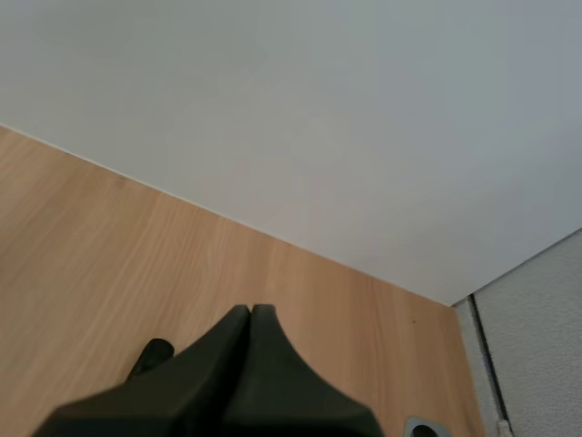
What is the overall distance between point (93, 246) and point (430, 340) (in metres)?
0.462

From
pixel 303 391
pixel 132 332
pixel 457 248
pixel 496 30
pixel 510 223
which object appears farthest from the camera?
pixel 457 248

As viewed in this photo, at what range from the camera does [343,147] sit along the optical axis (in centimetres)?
37.9

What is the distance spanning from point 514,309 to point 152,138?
519 mm

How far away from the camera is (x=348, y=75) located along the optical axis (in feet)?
1.059

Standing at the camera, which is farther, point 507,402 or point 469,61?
point 507,402

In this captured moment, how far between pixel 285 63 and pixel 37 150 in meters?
0.318

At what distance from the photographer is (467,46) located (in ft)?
0.966

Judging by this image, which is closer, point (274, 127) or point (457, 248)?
point (274, 127)

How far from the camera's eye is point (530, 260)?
47.8cm

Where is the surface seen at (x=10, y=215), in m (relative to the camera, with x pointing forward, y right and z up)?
(0.359, -0.291, 0.007)

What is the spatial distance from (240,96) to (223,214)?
0.583ft

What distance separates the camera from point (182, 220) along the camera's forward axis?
44.9 centimetres

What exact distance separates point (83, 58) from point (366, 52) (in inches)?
10.60

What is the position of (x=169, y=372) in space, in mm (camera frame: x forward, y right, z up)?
(67, -24, -29)

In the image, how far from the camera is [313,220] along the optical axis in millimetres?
468

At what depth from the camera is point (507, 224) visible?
0.436 meters

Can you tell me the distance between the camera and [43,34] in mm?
325

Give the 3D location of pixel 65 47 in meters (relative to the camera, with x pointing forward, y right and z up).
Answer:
(0.332, -0.218, 0.166)

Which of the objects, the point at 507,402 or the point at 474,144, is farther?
the point at 507,402

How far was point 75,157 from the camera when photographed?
0.434 metres

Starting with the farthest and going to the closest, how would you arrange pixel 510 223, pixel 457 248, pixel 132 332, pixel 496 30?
pixel 457 248 > pixel 510 223 > pixel 132 332 > pixel 496 30

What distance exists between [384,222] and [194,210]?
0.819ft
